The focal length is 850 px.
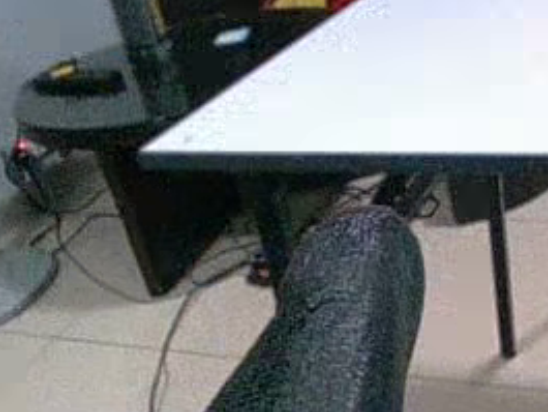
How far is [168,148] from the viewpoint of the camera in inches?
26.43

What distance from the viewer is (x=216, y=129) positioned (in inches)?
27.35

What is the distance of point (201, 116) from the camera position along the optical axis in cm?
73.0

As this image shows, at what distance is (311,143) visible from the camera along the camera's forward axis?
62.0cm

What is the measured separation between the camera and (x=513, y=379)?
3.685 feet

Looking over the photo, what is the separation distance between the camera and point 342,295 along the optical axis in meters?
0.08
